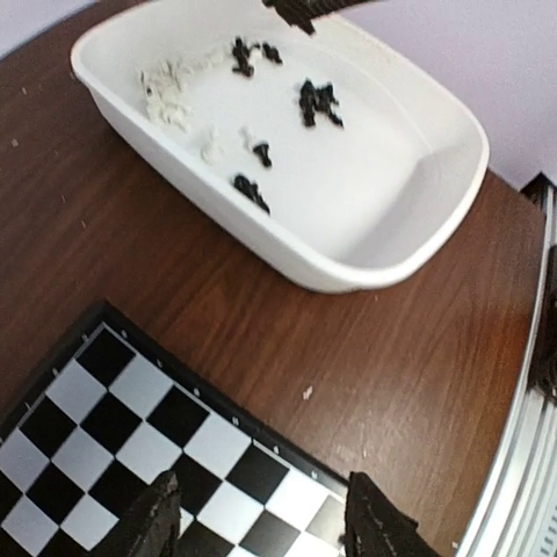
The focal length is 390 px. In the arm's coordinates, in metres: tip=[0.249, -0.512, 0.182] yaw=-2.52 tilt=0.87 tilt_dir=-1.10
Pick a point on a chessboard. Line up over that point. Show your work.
Chessboard: at (111, 414)
Spot straight below the gripper: (222, 472)
Error right in the picture ~ -0.074 m
Error up in the picture ~ 0.033 m
Picture right, in the arm's axes = (cos(yaw), sin(yaw)) = (cos(-2.52), sin(-2.52)) = (-0.813, -0.582)
Picture up, in the arm's axes = (-sin(yaw), cos(yaw)) = (0.582, -0.813)
Move = error right * picture right + error up * picture up = -0.074 * (-0.813, -0.582) + 0.033 * (0.582, -0.813) = (0.079, 0.016) m
Target = tip + move = (0.249, -0.512) + (0.079, 0.016) = (0.328, -0.496) m
Distance to move = sqrt(0.079**2 + 0.016**2) = 0.081 m
Lined up before the move (within 0.02 m)? 0.081 >= 0.02, so no
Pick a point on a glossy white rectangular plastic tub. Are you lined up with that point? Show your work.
Glossy white rectangular plastic tub: at (367, 197)
Spot straight below the gripper: (222, 472)
Error right in the picture ~ 0.126 m
Error up in the picture ~ 0.238 m
Picture right, in the arm's axes = (cos(yaw), sin(yaw)) = (cos(-2.52), sin(-2.52)) = (-0.813, -0.582)
Picture up, in the arm's axes = (-sin(yaw), cos(yaw)) = (0.582, -0.813)
Move = error right * picture right + error up * picture up = 0.126 * (-0.813, -0.582) + 0.238 * (0.582, -0.813) = (0.036, -0.267) m
Target = tip + move = (0.249, -0.512) + (0.036, -0.267) = (0.285, -0.779) m
Distance to move = sqrt(0.036**2 + (-0.267)**2) = 0.269 m
Lined up (within 0.02 m)? 0.269 >= 0.02, so no
